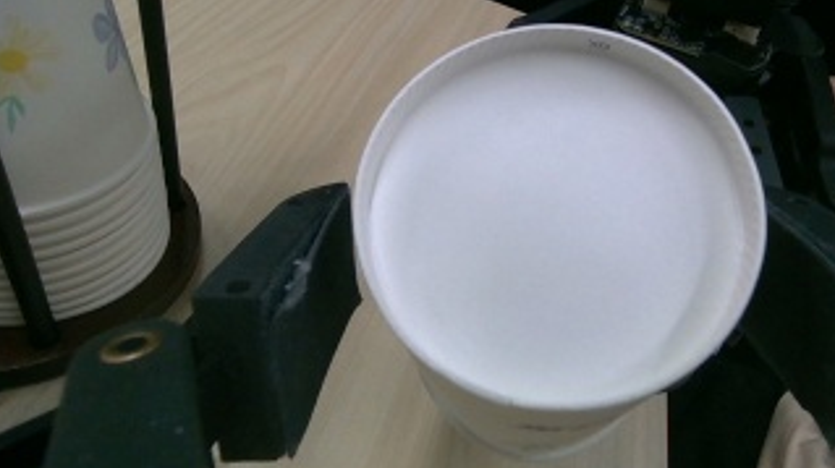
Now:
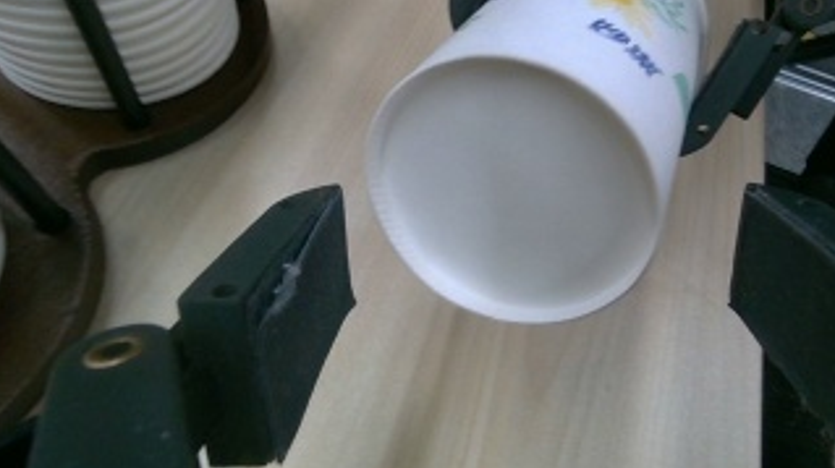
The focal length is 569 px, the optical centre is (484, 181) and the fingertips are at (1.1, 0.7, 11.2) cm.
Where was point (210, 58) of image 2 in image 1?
[135, 273]
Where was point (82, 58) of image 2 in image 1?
[0, 284]
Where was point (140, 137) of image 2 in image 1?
[45, 356]
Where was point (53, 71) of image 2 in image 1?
out of view
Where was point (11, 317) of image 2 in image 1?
out of view
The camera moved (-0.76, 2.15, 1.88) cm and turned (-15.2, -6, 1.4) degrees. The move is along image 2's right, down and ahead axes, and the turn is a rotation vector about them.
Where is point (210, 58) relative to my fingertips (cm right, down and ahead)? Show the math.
Same point in image 1: (135, 273)
Lens distortion: small
Without the rotation = (135, 273) rotated by (15.2, 6, -1.4) degrees = (215, 127)
Shift in y = 127 − 58 = 69 px
Pixels from centre = 127 − 181 = -54 px
Depth = (focal length × move down − pixels from centre × move ahead) ÷ shift = (569 × 2.15 − (-54) × 1.88) ÷ 69 = (1223.35 − (-101.52)) ÷ 69 = 1324.87 ÷ 69 = 19.2 cm
Right of the camera = (x − centre x) × depth ÷ focal length = (210 − 484) × 19.2 ÷ 569 = -9.2 cm
Down from the camera = (y − centre y) × depth ÷ focal length = (58 − 181) × 19.2 ÷ 569 = -4.2 cm
From the fingertips = (right, down, depth) − fingertips = (-9.2, -4.2, 19.2) − (1.1, 0.7, 11.2) = (-10.3, -4.9, 8.0) cm
If I closed now, would that point be between the fingertips? no
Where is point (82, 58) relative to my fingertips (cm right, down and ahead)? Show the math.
Same point in image 1: (0, 284)
Lens distortion: small
Without the rotation = (0, 284) rotated by (15.2, 6, -1.4) degrees = (101, 140)
Shift in y = 140 − 58 = 82 px
Pixels from centre = 140 − 181 = -41 px
Depth = (focal length × move down − pixels from centre × move ahead) ÷ shift = (569 × 2.15 − (-41) × 1.88) ÷ 82 = (1223.35 − (-77.08)) ÷ 82 = 1300.43 ÷ 82 = 15.9 cm
Right of the camera ≈ -11.4 cm
Down from the camera ≈ -3.5 cm
From the fingertips = (right, down, depth) − fingertips = (-11.4, -3.5, 15.9) − (1.1, 0.7, 11.2) = (-12.5, -4.2, 4.7) cm
If I closed now, would that point be between the fingertips? no
